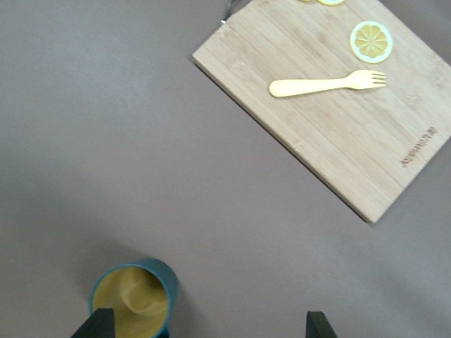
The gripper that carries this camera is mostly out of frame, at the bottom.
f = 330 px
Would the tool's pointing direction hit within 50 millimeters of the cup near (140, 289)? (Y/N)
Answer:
N
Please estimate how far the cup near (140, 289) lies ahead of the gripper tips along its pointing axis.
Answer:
250 millimeters along the approach axis.
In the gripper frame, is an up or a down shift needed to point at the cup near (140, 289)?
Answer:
The gripper should go down.
